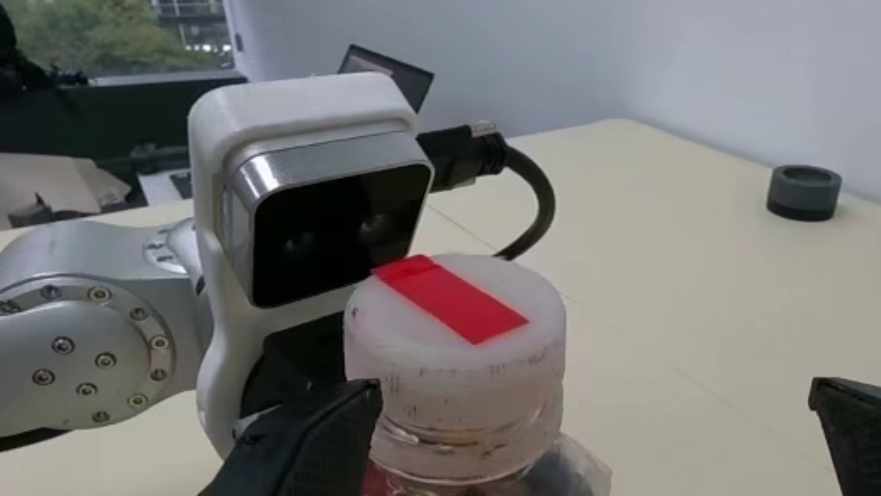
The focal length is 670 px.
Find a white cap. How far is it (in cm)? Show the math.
Position in the image: (494, 388)
Opposite edges: (347, 366), (564, 366)
Span in pixels = 564 - 347 = 217 px
Real span ~ 4.0 cm
Depth = focal length * real span / span in pixels = 670 * 4.0 / 217 = 12.4 cm
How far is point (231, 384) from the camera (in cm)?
18.0
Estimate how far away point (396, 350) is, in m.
0.116
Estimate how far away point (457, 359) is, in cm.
11.3
